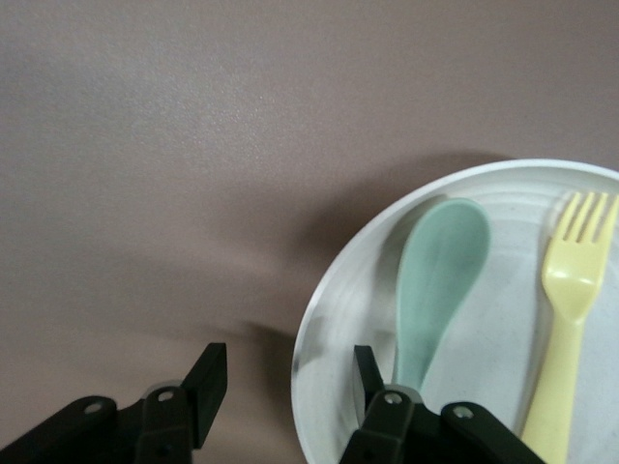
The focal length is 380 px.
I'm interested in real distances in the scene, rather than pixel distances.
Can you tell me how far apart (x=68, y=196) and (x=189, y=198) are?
0.06 meters

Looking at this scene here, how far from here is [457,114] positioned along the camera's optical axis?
0.17 metres

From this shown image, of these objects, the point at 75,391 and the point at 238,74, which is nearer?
the point at 238,74

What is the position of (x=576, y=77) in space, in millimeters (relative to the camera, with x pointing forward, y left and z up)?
(167, -119, 71)

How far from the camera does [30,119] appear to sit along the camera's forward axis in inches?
6.56

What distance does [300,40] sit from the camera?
16.3cm

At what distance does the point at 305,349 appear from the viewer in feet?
0.56

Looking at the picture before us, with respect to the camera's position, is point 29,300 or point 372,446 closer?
point 372,446

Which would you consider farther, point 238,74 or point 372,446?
point 238,74

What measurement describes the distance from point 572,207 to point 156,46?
7.91 inches

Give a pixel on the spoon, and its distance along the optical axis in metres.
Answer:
(434,279), 0.172 metres

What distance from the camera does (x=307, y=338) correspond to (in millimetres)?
170

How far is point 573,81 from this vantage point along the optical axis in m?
0.17

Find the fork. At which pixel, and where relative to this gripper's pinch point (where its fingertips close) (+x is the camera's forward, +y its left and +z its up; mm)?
(571, 308), offset (13, -134, 27)

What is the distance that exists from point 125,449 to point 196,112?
0.13 meters

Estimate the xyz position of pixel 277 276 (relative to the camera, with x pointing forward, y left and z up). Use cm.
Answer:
(18.0, 1.7, -2.0)

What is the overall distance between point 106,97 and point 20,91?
38mm

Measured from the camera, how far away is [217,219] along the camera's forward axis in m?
0.17

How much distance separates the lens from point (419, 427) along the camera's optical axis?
10.8cm
